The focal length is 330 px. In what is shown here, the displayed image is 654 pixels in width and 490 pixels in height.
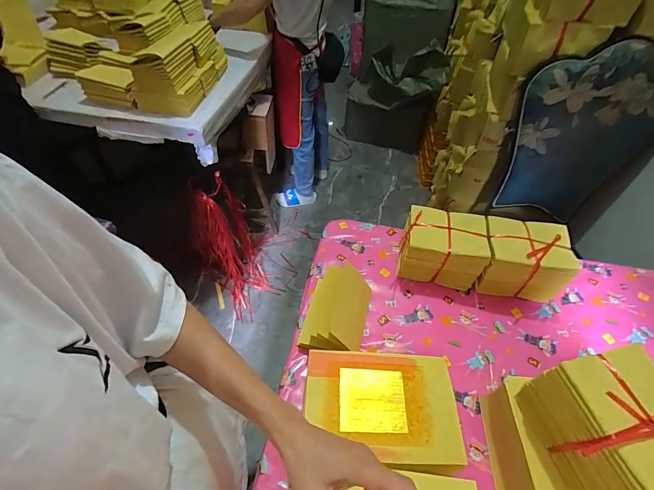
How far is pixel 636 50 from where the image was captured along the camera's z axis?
2.933 feet

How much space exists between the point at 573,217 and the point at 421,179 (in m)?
0.830

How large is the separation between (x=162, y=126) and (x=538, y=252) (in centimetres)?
104.0

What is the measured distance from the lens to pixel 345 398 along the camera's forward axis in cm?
51.6

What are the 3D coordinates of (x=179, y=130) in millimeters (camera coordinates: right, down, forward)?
(-440, -342, 990)

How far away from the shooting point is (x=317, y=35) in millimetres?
1405

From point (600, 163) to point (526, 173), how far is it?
212 millimetres

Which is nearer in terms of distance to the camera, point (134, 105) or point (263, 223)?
point (134, 105)

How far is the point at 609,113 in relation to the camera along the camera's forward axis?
98.6 cm

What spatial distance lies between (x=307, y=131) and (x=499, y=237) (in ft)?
3.921

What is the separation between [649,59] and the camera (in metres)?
0.894

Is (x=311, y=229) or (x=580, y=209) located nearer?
(x=580, y=209)

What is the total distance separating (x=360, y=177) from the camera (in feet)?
6.894

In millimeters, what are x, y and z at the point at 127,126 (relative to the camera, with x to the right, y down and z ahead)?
(-611, -363, 1019)

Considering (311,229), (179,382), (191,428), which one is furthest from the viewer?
(311,229)

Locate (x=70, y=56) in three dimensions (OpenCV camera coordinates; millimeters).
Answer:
(-847, -625, 1099)

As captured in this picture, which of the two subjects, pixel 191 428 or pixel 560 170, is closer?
pixel 191 428

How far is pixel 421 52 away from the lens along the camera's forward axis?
1.708 m

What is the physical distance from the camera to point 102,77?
99.8 cm

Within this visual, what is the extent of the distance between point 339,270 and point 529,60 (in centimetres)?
93.6

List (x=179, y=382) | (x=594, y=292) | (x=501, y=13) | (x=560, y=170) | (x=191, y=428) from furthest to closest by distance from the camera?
1. (x=501, y=13)
2. (x=560, y=170)
3. (x=594, y=292)
4. (x=179, y=382)
5. (x=191, y=428)

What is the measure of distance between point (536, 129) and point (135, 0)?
5.203 ft

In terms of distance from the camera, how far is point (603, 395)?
38.2cm
